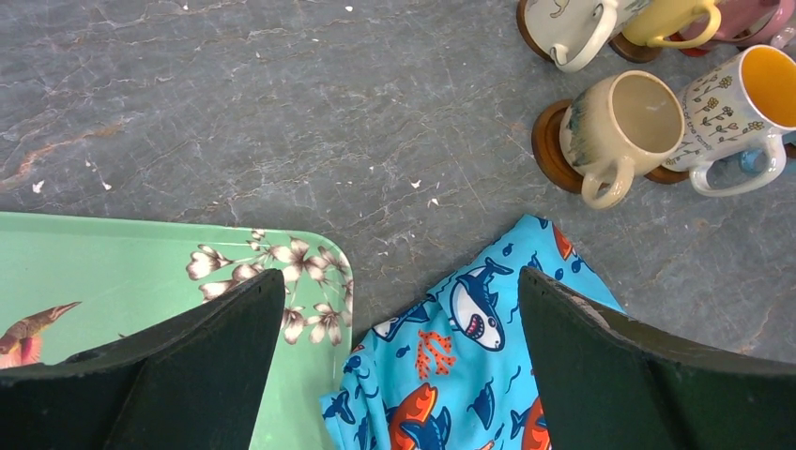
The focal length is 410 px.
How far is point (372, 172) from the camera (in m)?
0.392
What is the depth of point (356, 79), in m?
0.409
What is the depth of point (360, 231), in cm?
37.7
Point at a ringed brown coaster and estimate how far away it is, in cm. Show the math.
Pixel: (545, 144)
Edges: (549, 106), (561, 187)
Size in the image = √((561 − 549)² + (187 − 106)²) = 82 px
Physical size ≈ 9.1 cm
Depth = focal length × physical size / size in the image = 410 × 9.1 / 82 = 45.5 cm
